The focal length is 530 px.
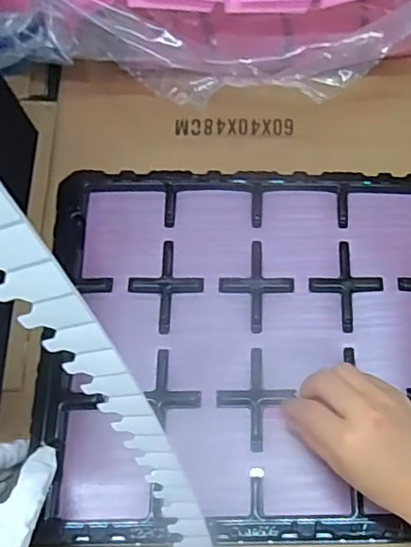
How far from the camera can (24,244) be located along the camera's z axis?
0.220 metres

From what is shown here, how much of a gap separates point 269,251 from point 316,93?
140 millimetres

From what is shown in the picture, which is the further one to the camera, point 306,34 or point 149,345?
point 306,34

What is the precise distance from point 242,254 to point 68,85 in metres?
0.271

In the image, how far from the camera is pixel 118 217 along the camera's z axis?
1.763 feet

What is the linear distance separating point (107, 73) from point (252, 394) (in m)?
0.377

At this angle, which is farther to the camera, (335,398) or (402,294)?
(402,294)

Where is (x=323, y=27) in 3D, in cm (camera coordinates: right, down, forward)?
(12.4, -24.3, 58.3)

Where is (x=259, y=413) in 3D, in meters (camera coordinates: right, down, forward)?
(0.045, 0.119, 0.438)

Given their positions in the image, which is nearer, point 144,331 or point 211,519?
point 211,519

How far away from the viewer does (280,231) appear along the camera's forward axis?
515 mm

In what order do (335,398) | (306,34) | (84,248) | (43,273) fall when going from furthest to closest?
(306,34) → (84,248) → (335,398) → (43,273)

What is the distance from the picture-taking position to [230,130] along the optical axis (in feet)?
1.939

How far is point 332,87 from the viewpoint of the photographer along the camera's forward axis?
480mm

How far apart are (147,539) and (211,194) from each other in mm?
316

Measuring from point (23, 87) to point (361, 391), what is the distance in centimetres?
49.3

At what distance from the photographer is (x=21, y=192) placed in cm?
58.1

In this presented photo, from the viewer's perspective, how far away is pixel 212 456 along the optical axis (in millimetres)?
429

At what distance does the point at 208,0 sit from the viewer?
0.511 meters

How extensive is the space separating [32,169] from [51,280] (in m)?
0.394

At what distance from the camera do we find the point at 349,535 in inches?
14.96

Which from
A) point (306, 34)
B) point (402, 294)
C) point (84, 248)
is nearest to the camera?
point (402, 294)

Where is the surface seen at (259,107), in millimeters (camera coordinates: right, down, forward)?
(60, -167, 593)
